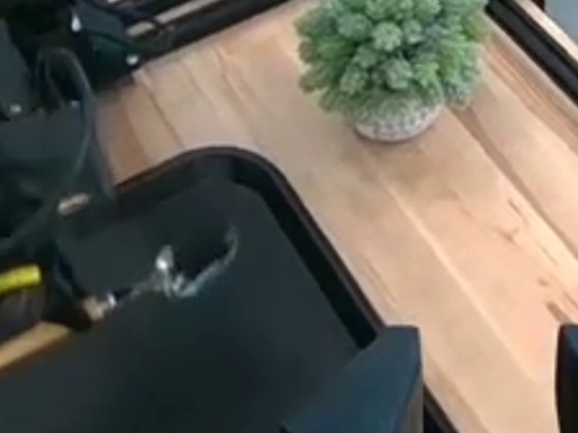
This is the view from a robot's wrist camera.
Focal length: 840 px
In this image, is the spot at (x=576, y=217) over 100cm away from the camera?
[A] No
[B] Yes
[A]
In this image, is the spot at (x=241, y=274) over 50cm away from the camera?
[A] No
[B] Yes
[B]
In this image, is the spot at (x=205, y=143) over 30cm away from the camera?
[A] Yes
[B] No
[A]
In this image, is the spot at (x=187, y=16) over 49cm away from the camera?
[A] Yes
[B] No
[A]
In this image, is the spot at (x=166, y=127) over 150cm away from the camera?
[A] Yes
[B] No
[B]
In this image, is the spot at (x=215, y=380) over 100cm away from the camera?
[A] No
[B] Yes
[A]
